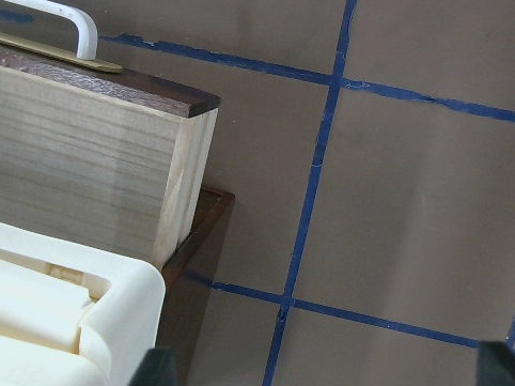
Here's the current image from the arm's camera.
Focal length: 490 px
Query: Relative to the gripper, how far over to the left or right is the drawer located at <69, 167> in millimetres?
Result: 181 left
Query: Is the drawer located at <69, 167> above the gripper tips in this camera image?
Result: yes
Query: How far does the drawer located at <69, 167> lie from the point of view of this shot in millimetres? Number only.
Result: 385
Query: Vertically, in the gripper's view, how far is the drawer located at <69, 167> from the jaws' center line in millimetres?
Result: 45 up
